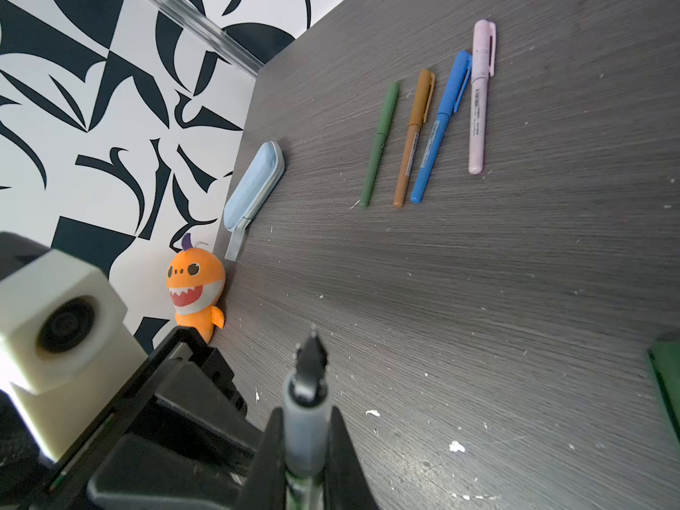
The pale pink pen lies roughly 0.301 m from the fingertips.
